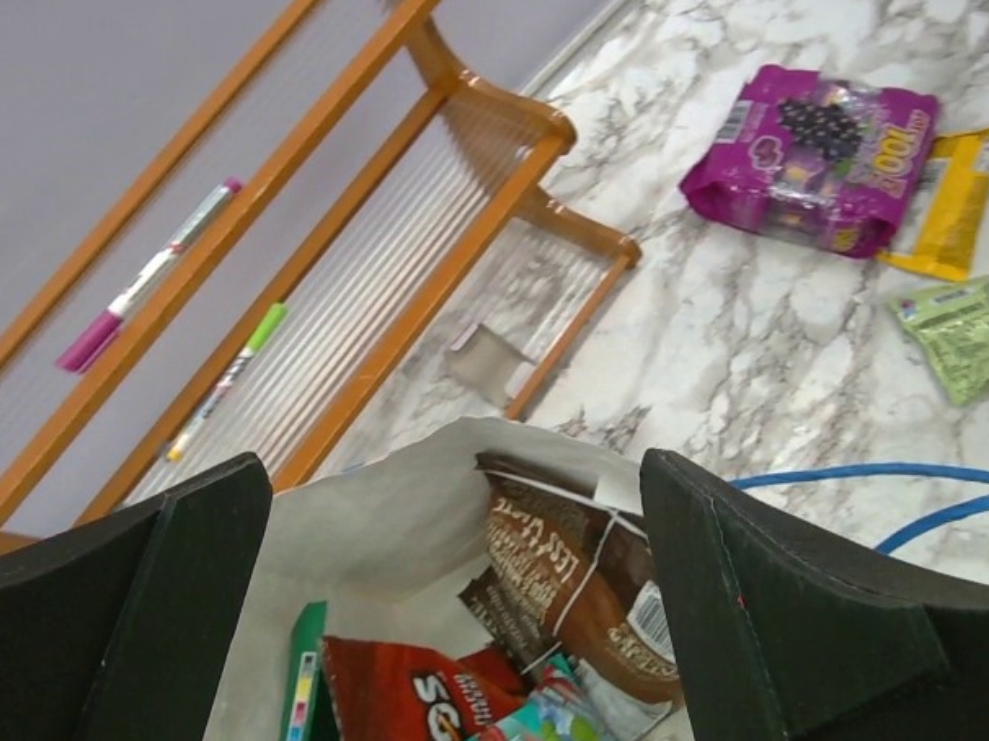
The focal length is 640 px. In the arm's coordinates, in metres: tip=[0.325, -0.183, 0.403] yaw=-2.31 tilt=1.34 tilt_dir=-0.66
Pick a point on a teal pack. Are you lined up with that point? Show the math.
Teal pack: at (519, 740)
Where the gripper would land if lowered vertically: (605, 595)
Error right in the picture ≈ -0.063 m
Error up in the picture ≈ -0.072 m
Picture right, in the arm's axes = (cos(yaw), sin(yaw)) = (cos(-2.31), sin(-2.31)) = (-0.674, -0.739)
Picture up, in the arm's axes = (-sin(yaw), cos(yaw)) = (0.739, -0.674)
Move = error right * picture right + error up * picture up = -0.063 * (-0.674, -0.739) + (-0.072) * (0.739, -0.674) = (-0.011, 0.095) m
Target = tip + move = (0.325, -0.183) + (-0.011, 0.095) = (0.314, -0.088) m
Length of the move = sqrt((-0.011)^2 + 0.095^2) = 0.096 m
Lined up (within 0.02 m)? 0.096 >= 0.02, so no
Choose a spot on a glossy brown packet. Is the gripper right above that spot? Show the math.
Glossy brown packet: at (568, 581)
Where the gripper would land if lowered vertically: (605, 595)
Error right in the picture ≈ -0.023 m
Error up in the picture ≈ 0.010 m
Picture right, in the arm's axes = (cos(yaw), sin(yaw)) = (cos(-2.31), sin(-2.31)) = (-0.674, -0.739)
Picture up, in the arm's axes = (-sin(yaw), cos(yaw)) = (0.739, -0.674)
Move = error right * picture right + error up * picture up = -0.023 * (-0.674, -0.739) + 0.010 * (0.739, -0.674) = (0.023, 0.010) m
Target = tip + move = (0.325, -0.183) + (0.023, 0.010) = (0.348, -0.173) m
Length of the move = sqrt(0.023^2 + 0.010^2) = 0.025 m
Lined up (within 0.02 m)? 0.025 >= 0.02, so no
